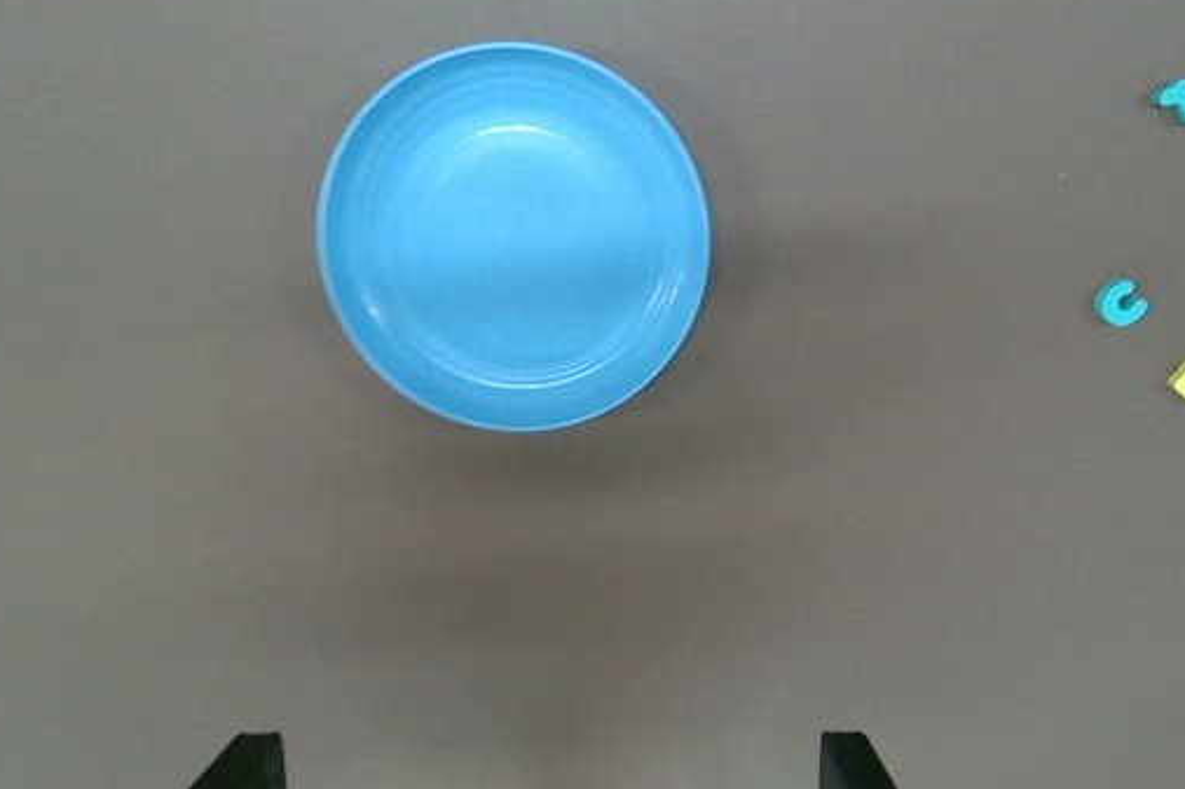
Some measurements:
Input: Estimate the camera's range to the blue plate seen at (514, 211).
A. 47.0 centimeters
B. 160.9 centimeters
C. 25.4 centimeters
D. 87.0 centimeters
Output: A
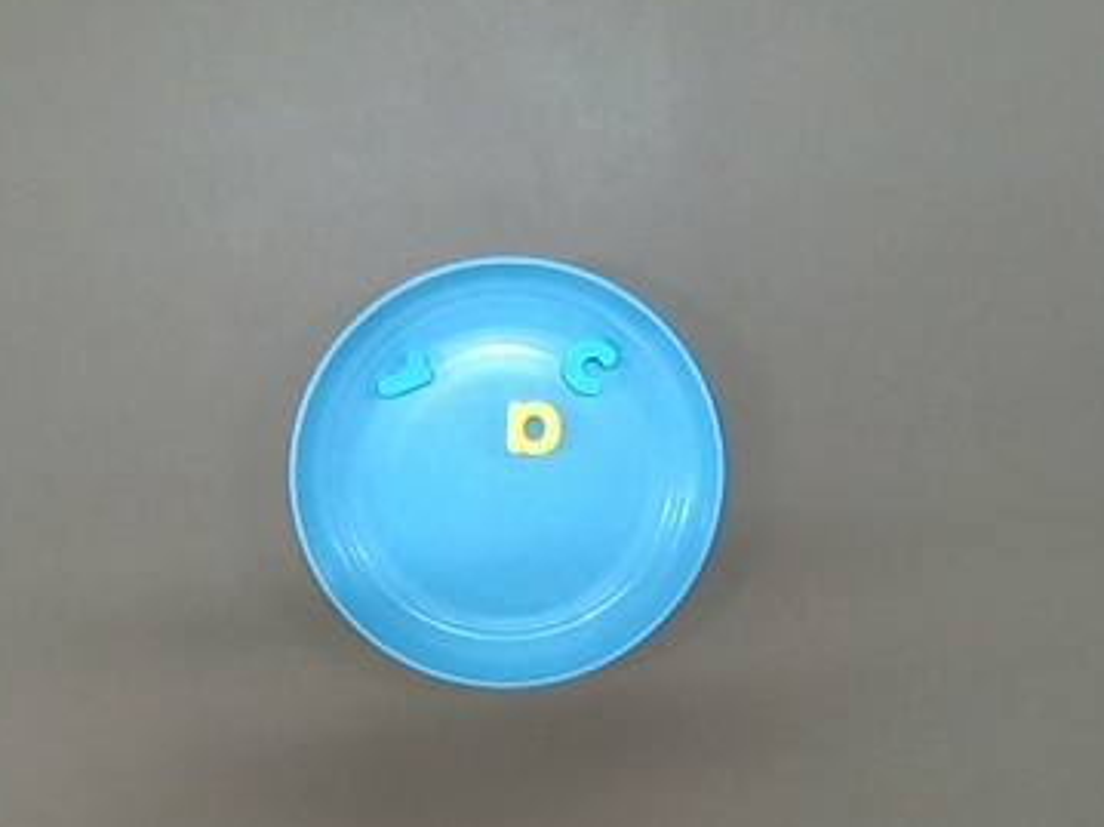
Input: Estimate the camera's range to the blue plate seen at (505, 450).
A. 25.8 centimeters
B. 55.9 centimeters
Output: B
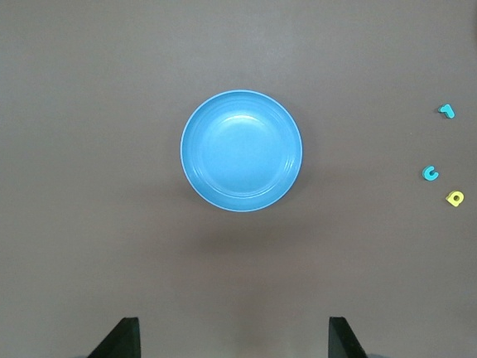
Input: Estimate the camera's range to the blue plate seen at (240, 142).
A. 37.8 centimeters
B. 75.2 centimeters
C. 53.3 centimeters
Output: C
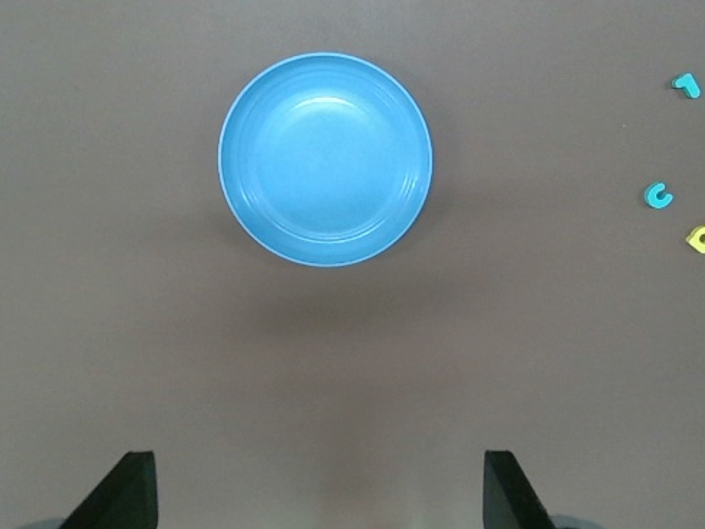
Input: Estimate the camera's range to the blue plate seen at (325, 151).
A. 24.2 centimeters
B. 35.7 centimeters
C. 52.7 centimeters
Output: C
